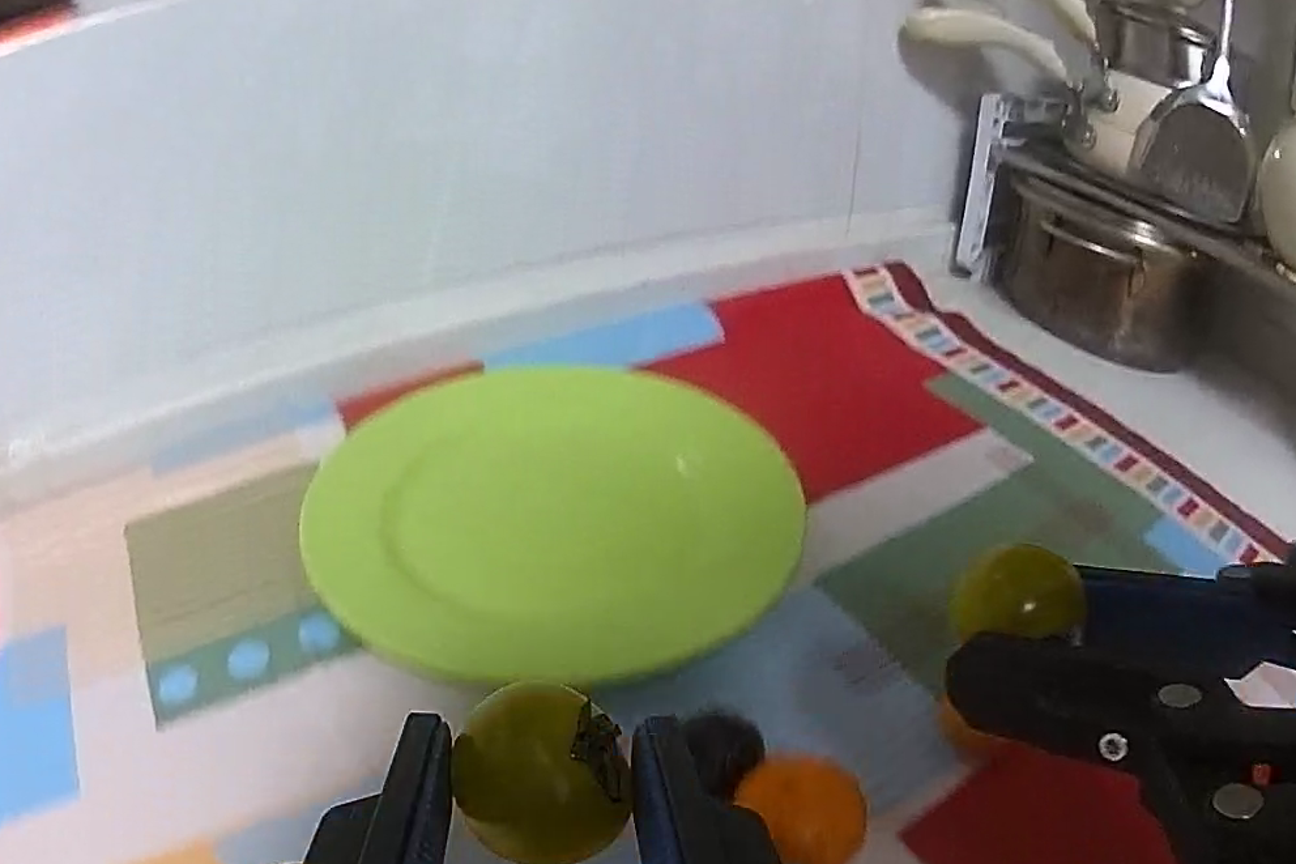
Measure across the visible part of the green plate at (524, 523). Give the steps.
True span ≈ 21.0 cm
Edges: (301, 526), (802, 526)
Span in pixels = 802 - 301 = 501 px
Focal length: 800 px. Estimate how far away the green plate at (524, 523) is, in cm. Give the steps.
Distance = focal length · true span / span in pixels = 800 · 21.0 / 501 = 33.5 cm
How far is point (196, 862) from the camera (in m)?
0.23
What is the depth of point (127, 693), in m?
0.28
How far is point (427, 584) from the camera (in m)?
0.32
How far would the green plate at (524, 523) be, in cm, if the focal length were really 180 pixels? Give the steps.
Distance = focal length · true span / span in pixels = 180 · 21.0 / 501 = 7.5 cm
